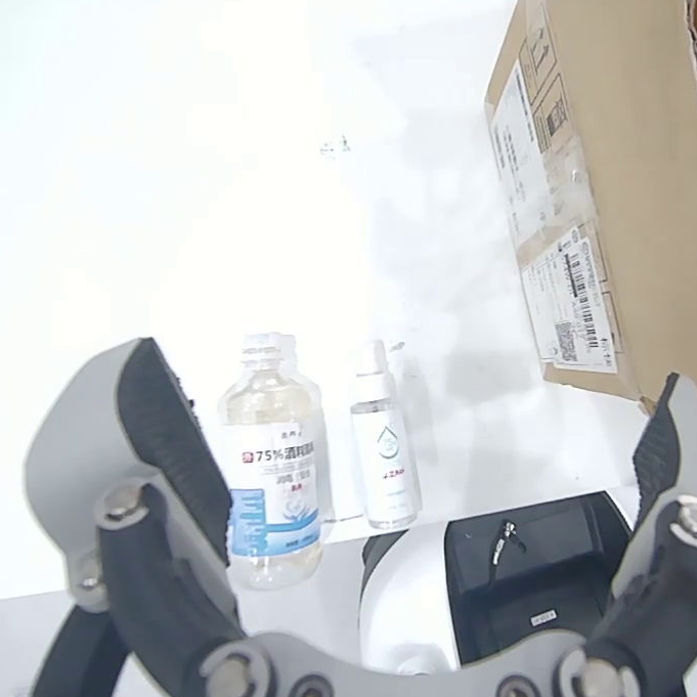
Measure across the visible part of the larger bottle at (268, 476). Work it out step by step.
True span ≈ 18.7 cm
Endpoints: (267, 334), (270, 589)
Apparent span = √((270 − 267)² + (589 − 334)²) = 255 px
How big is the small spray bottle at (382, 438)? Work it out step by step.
True span ≈ 14.5 cm
Endpoints: (368, 341), (396, 529)
Apparent span = √((396 − 368)² + (529 − 341)²) = 190 px
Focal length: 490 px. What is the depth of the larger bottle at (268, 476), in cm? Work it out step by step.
Depth = focal length × true span ÷ apparent span = 490 × 18.7 ÷ 255 = 35.9 cm
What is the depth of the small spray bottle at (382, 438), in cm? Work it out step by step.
Depth = focal length × true span ÷ apparent span = 490 × 14.5 ÷ 190 = 37.4 cm
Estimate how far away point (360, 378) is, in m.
0.370
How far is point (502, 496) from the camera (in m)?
0.405
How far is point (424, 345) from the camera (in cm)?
40.0
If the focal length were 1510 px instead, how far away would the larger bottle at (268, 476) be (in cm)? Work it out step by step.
Depth = focal length × true span ÷ apparent span = 1510 × 18.7 ÷ 255 = 110.7 cm
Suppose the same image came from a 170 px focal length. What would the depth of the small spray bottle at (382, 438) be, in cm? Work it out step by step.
Depth = focal length × true span ÷ apparent span = 170 × 14.5 ÷ 190 = 13.0 cm
